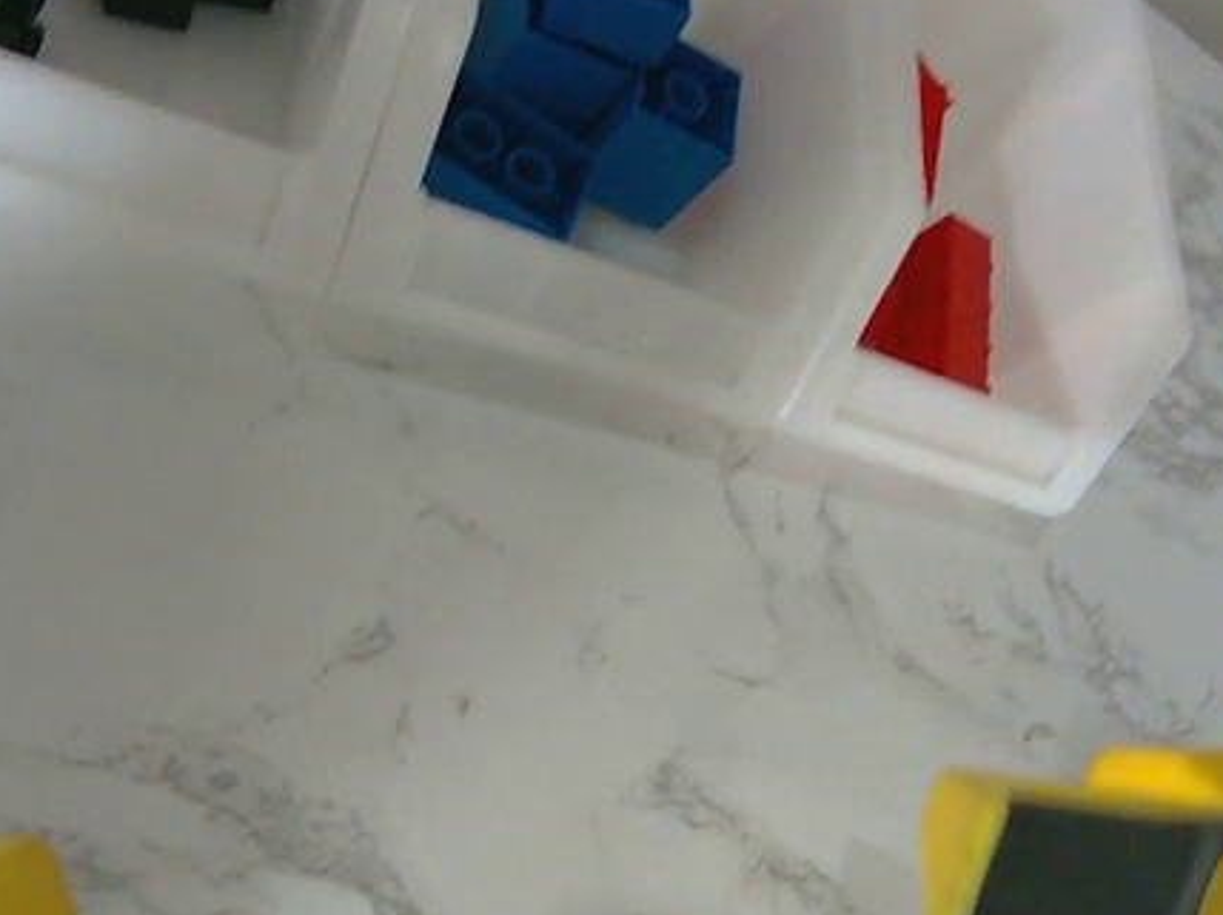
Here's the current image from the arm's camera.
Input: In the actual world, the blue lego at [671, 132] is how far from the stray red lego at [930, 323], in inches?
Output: 4.2
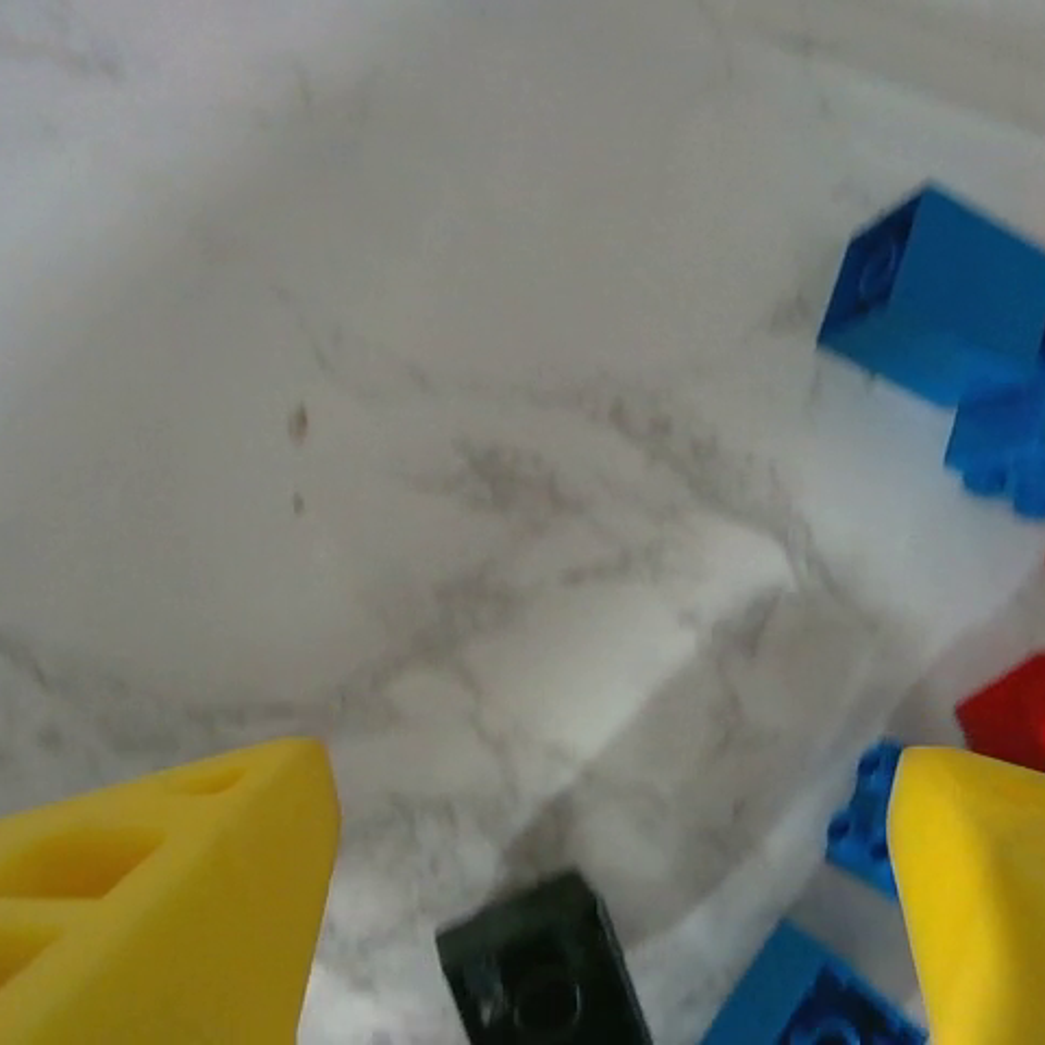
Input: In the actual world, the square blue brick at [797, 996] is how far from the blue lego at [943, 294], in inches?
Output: 5.9
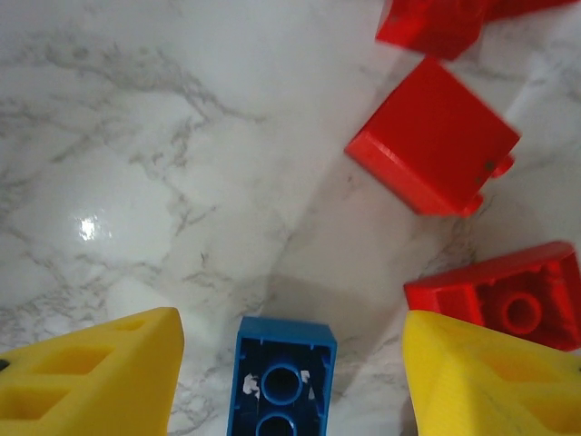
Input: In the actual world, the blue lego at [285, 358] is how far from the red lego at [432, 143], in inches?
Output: 3.2
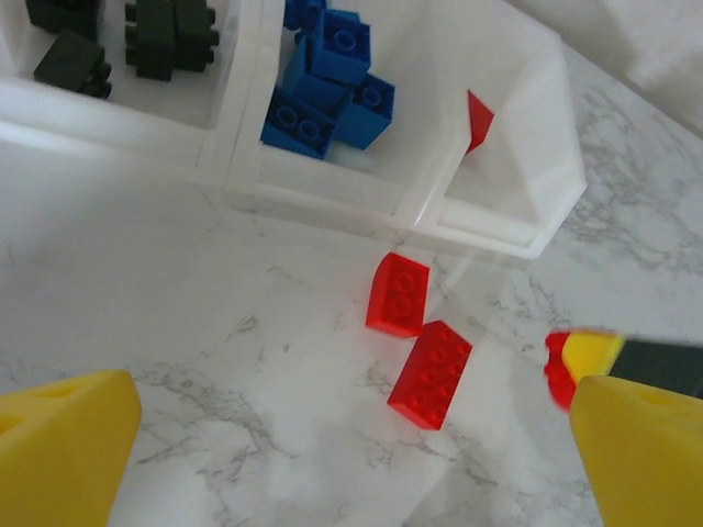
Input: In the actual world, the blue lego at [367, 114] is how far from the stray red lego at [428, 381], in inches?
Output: 6.8
